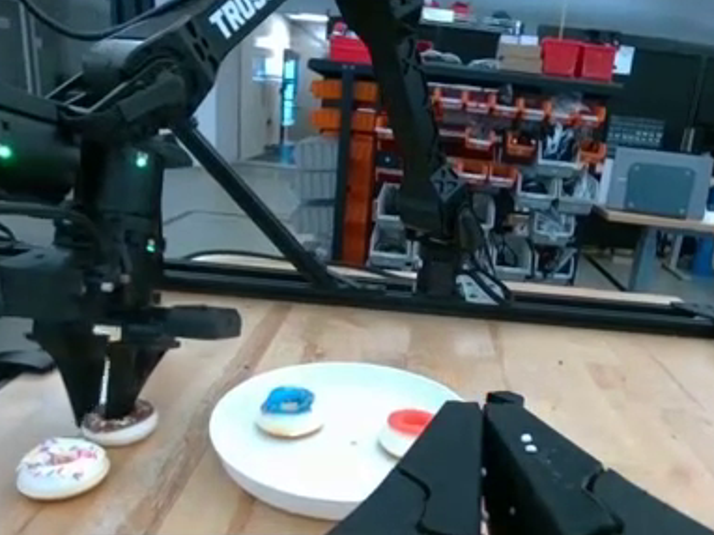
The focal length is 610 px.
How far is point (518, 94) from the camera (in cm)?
203.6
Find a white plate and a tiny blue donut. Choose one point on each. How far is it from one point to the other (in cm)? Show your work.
White plate: pixel (311, 476), depth ≈ 39.3 cm
Tiny blue donut: pixel (290, 399), depth ≈ 46.0 cm
Difference in the image plane ≈ 4.9 cm
Depth difference = 46.0 − 39.3 = 6.7 cm
Straight-line distance = √(difference in the image plane² + depth difference²) = √(4.9² + 6.7²) = 8.3 cm
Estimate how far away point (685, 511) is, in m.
0.405
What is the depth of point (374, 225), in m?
2.426
